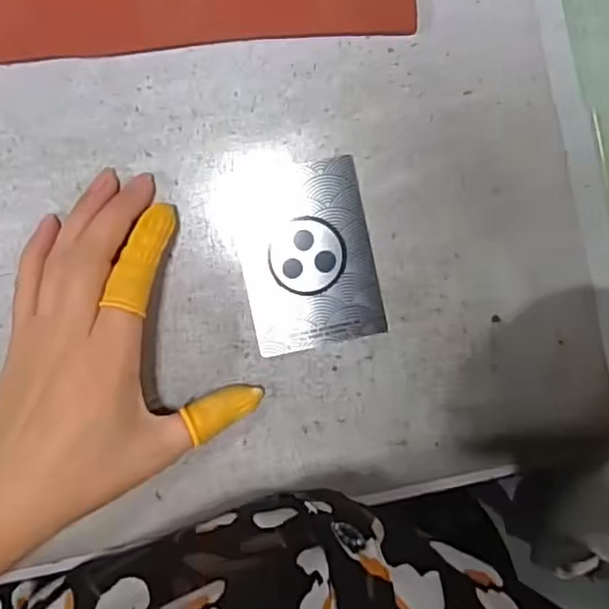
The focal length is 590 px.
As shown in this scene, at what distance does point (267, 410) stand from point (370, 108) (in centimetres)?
15.4

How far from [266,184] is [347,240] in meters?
0.048

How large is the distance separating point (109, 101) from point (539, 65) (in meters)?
0.209

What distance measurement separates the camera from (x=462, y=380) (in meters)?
0.292

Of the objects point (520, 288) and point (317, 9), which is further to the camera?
point (520, 288)

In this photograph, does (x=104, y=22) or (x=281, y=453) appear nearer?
(x=104, y=22)

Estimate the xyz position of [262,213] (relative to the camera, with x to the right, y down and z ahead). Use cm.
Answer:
(-2.0, -4.5, 28.2)

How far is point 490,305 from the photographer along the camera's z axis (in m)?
0.287

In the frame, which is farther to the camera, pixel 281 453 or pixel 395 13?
pixel 281 453

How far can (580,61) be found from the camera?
272 millimetres

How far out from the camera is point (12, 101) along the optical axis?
0.903ft

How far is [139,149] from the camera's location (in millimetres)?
278

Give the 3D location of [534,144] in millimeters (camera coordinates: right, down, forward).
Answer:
(112, -78, 276)

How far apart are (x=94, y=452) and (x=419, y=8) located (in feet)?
0.805

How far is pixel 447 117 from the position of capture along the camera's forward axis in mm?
274

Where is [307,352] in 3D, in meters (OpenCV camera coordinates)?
(0.002, 0.021, 0.294)

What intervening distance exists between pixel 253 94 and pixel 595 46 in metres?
0.170

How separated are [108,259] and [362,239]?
0.117 meters

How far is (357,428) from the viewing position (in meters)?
0.299

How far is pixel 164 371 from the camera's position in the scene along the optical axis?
29.7 centimetres

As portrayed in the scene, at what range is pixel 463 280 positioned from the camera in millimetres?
287
